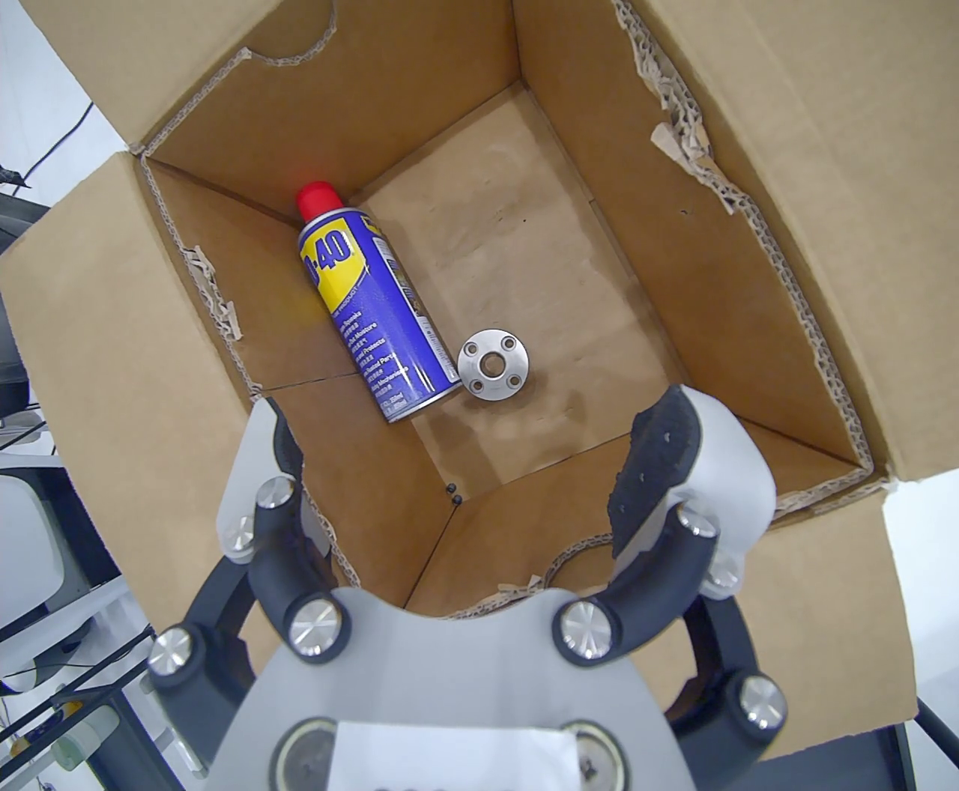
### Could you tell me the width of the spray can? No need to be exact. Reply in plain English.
My estimate is 6 centimeters.

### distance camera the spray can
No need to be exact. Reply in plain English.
Close to 26 centimeters.

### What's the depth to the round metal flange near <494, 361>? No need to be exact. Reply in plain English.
Around 30 centimeters.

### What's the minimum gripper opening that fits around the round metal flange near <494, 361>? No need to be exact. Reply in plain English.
About 6 centimeters.

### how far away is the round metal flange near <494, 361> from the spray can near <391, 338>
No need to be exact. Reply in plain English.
~9 centimeters

